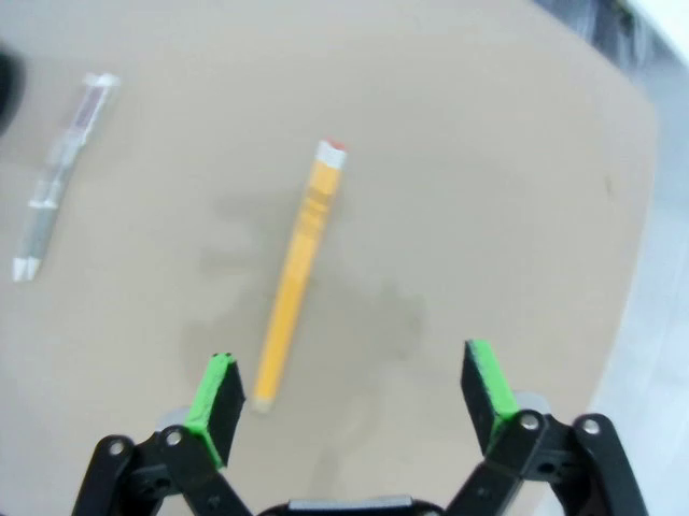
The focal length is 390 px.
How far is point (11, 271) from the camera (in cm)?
19.6
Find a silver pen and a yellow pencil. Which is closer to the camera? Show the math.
Silver pen: pixel (60, 176), depth ≈ 19.7 cm
Yellow pencil: pixel (298, 268), depth ≈ 24.3 cm
Comparison: 19.7 < 24.3
Closer to the camera: silver pen
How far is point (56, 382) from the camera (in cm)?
20.9
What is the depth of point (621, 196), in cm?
30.5
